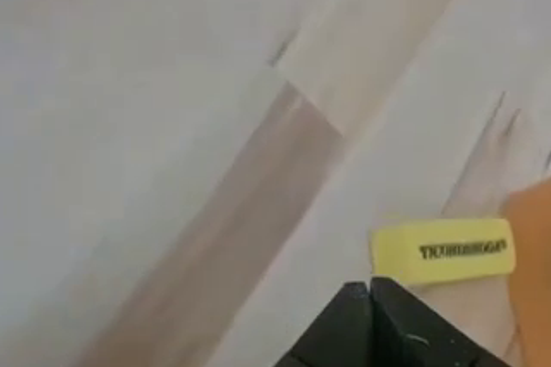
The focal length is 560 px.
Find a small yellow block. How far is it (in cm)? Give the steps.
Position in the image: (443, 248)
Endpoints: (441, 218), (443, 280)
Apparent size = sqrt((443 - 441)^2 + (280 - 218)^2) = 62 px
Actual size ≈ 2.3 cm
Distance from the camera = focal length * actual size / apparent size = 560 * 2.3 / 62 = 20.8 cm
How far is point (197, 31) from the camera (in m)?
0.17
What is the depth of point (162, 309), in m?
0.15
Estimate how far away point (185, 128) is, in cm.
16.6
